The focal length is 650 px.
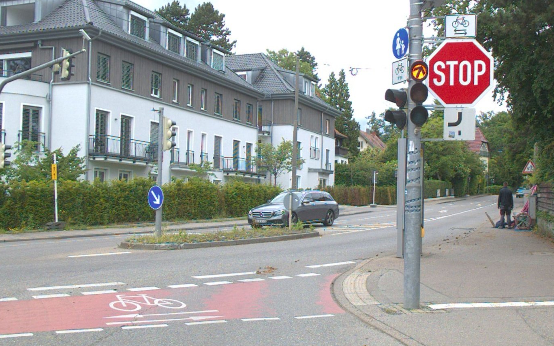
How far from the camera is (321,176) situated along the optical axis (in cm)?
6323

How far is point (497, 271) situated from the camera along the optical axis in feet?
40.6

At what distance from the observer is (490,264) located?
1334 centimetres

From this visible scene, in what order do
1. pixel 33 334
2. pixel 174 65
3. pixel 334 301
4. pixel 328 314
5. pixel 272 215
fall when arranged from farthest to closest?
pixel 174 65
pixel 272 215
pixel 334 301
pixel 328 314
pixel 33 334

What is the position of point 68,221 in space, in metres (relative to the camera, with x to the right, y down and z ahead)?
(-8.80, 1.94, 27.98)

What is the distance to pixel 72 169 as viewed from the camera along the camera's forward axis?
35.8 metres

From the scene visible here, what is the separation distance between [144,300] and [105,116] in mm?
29682

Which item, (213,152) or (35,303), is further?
(213,152)

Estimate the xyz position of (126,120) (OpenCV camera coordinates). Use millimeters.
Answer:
(-8822, -2935, 38968)

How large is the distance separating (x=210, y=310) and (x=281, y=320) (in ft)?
3.46

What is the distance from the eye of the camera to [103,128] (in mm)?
37141

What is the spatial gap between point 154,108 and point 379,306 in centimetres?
3383

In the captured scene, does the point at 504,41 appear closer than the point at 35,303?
No

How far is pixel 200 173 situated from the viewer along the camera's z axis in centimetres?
3986

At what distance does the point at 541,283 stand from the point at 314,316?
4760mm

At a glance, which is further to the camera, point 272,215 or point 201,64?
point 201,64

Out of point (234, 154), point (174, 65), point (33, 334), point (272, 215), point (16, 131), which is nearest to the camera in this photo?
point (33, 334)

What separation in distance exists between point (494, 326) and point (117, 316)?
4.50 meters

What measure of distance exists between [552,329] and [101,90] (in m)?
32.5

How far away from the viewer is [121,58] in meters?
38.3

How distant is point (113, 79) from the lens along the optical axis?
1480 inches

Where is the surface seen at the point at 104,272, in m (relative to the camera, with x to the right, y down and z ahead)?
(-3.22, 1.76, 12.30)

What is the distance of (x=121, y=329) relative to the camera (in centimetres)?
728
